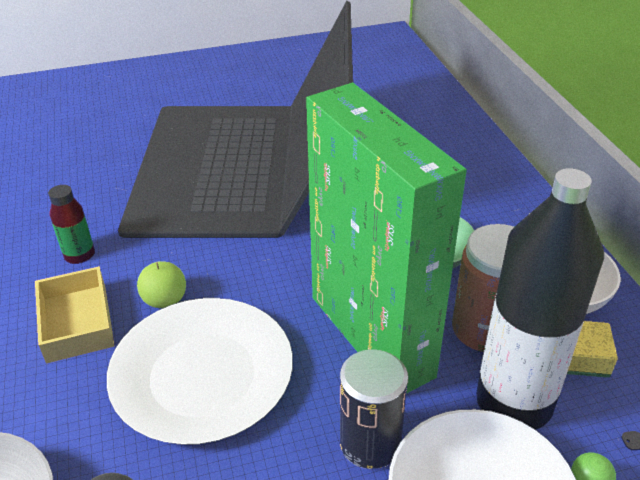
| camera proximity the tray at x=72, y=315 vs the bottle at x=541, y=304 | the bottle |
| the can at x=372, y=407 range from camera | 68.7 centimeters |
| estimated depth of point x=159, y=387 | 84.2 centimeters |
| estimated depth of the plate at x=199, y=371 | 85.9 centimeters |
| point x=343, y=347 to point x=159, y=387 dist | 22.5 centimeters |
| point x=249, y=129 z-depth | 124.7 centimeters |
